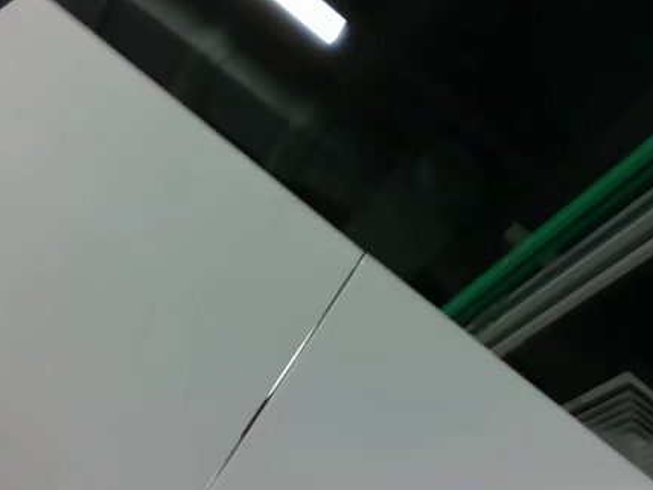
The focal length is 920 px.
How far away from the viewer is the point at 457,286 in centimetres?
316.9

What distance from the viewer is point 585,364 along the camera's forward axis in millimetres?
3086

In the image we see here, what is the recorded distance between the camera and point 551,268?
109.66 inches

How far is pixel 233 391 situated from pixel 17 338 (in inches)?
7.10

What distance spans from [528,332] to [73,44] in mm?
2257

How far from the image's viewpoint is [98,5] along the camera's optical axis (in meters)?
3.03

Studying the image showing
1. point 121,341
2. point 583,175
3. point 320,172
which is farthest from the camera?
point 320,172

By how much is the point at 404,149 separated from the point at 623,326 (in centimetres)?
88.4

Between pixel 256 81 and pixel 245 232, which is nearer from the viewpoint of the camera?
pixel 245 232

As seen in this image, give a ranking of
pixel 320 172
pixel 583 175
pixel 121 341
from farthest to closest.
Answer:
pixel 320 172 → pixel 583 175 → pixel 121 341

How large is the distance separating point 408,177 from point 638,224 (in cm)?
77.8

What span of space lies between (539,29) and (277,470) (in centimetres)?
191.4

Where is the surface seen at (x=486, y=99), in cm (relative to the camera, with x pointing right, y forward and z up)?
(45.3, 262.5, 41.2)

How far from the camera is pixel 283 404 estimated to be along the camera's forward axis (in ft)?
2.64

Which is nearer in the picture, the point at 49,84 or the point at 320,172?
the point at 49,84

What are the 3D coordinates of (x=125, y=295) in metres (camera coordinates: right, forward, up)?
(-0.171, 0.789, -0.044)

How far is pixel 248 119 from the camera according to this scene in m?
3.07

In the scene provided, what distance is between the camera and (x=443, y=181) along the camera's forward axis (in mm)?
2882

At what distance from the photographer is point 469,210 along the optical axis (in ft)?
9.54

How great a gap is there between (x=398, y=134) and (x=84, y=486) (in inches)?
88.51

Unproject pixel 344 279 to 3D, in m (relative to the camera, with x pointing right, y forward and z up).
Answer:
(0.018, 0.902, -0.034)

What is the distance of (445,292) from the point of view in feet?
10.54

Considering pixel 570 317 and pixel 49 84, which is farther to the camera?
pixel 570 317
